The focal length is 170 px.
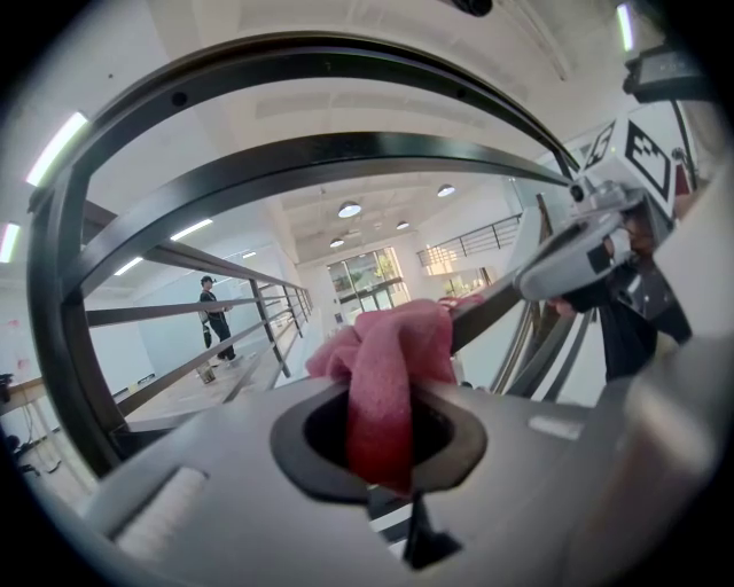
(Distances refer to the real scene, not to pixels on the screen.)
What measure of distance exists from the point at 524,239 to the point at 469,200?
10.059 ft

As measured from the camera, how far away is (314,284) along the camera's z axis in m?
7.008

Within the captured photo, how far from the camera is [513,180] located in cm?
360.3

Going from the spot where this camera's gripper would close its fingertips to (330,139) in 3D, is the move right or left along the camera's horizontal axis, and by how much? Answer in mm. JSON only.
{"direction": "left", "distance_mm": 38}

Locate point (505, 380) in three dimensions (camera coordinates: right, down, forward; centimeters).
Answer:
(234.3, 161.5, 232.2)

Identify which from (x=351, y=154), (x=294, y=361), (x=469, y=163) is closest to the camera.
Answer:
(x=351, y=154)

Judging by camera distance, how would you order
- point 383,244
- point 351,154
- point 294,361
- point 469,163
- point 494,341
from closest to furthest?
1. point 351,154
2. point 469,163
3. point 294,361
4. point 494,341
5. point 383,244

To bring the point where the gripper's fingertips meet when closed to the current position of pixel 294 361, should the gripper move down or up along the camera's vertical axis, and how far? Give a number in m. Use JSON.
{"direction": "down", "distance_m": 0.643}

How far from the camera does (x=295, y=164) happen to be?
0.098 meters

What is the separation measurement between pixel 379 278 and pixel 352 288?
1.268m

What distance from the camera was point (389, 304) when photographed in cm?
787.3

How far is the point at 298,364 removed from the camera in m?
1.396

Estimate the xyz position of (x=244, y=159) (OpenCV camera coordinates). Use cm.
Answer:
(-8.5, -8.7, 8.7)

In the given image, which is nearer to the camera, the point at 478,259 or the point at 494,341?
the point at 494,341

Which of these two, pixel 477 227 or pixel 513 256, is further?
pixel 477 227

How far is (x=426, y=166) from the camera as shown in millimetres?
153

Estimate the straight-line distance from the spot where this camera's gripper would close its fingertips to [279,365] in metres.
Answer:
1.324

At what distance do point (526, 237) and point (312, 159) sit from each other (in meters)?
4.152

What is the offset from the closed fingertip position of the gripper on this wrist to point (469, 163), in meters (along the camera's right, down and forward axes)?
(0.109, -0.199, 0.051)

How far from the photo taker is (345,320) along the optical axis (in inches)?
291.04

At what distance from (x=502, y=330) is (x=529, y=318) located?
2.119 ft

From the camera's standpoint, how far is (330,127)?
7.089 ft

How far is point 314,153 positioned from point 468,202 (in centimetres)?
657.5

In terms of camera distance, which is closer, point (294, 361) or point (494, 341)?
point (294, 361)

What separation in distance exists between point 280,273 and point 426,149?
4594 millimetres

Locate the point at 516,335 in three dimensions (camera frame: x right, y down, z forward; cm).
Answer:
(255.6, 84.4, 241.7)

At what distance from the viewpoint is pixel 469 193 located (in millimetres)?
4898
